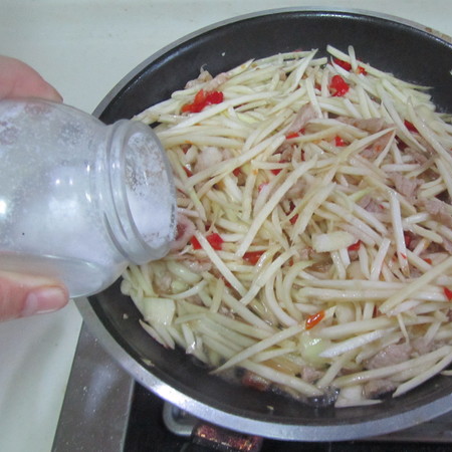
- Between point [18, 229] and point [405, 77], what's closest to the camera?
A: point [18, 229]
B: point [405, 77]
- A
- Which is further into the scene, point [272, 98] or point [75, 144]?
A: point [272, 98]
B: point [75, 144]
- A
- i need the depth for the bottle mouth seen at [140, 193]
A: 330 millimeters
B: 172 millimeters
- A
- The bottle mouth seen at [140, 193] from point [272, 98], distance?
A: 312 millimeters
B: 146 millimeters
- B
